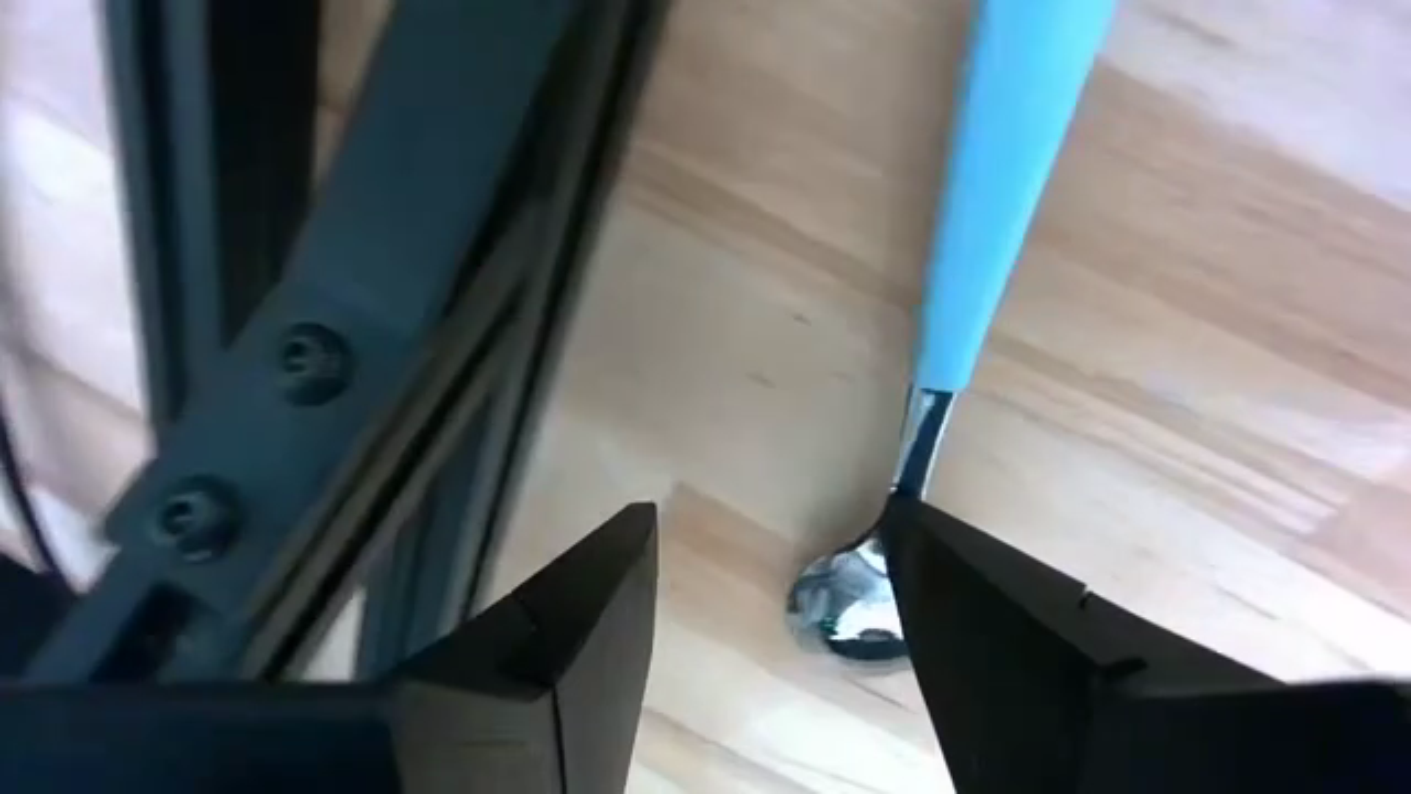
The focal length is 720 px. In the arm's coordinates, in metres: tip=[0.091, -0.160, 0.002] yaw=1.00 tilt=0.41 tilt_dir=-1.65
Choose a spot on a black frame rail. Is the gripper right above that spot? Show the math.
Black frame rail: at (397, 378)
Where the gripper would land: (803, 473)
Gap right in the image ~ -0.035 m
Gap up in the image ~ 0.036 m
Image right, in the arm's axes = (cos(yaw), sin(yaw)) = (cos(1.00), sin(1.00)) = (0.540, 0.841)
Image up, in the arm's axes = (-sin(yaw), cos(yaw)) = (-0.841, 0.540)
Move = gap right * image right + gap up * image up = -0.035 * (0.540, 0.841) + 0.036 * (-0.841, 0.540) = (-0.049, -0.010) m
New position = tip + move = (0.091, -0.160) + (-0.049, -0.010) = (0.042, -0.170) m
Distance to move = sqrt((-0.049)**2 + (-0.010)**2) = 0.050 m
Lined up (within 0.02 m)? 0.050 >= 0.02, so no
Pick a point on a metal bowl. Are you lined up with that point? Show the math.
Metal bowl: at (856, 607)
Where the gripper would land: (803, 473)
Gap right in the image ~ 0.012 m
Gap up in the image ~ -0.023 m
Image right, in the arm's axes = (cos(yaw), sin(yaw)) = (cos(1.00), sin(1.00)) = (0.540, 0.841)
Image up, in the arm's axes = (-sin(yaw), cos(yaw)) = (-0.841, 0.540)
Move = gap right * image right + gap up * image up = 0.012 * (0.540, 0.841) + (-0.023) * (-0.841, 0.540) = (0.026, -0.002) m
New position = tip + move = (0.091, -0.160) + (0.026, -0.002) = (0.117, -0.162) m
Distance to move = sqrt(0.026**2 + (-0.002)**2) = 0.026 m
Lined up (within 0.02 m)? 0.026 >= 0.02, so no
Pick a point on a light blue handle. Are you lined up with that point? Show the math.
Light blue handle: at (1004, 153)
Where the gripper would land: (803, 473)
Gap right in the image ~ 0.022 m
Gap up in the image ~ 0.056 m
Image right, in the arm's axes = (cos(yaw), sin(yaw)) = (cos(1.00), sin(1.00)) = (0.540, 0.841)
Image up, in the arm's axes = (-sin(yaw), cos(yaw)) = (-0.841, 0.540)
Move = gap right * image right + gap up * image up = 0.022 * (0.540, 0.841) + 0.056 * (-0.841, 0.540) = (-0.035, 0.049) m
New position = tip + move = (0.091, -0.160) + (-0.035, 0.049) = (0.056, -0.111) m
Distance to move = sqrt((-0.035)**2 + 0.049**2) = 0.060 m
Lined up (within 0.02 m)? 0.060 >= 0.02, so no
